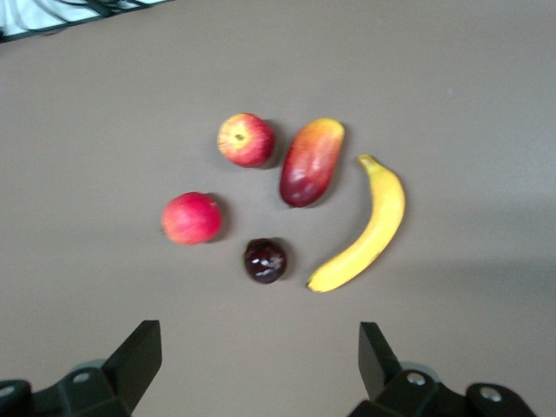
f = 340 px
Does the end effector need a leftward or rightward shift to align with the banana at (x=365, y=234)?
right
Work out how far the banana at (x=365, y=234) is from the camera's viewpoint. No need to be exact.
approximately 42 cm
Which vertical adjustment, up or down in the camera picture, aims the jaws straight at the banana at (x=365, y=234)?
up
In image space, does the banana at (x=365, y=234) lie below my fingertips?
no
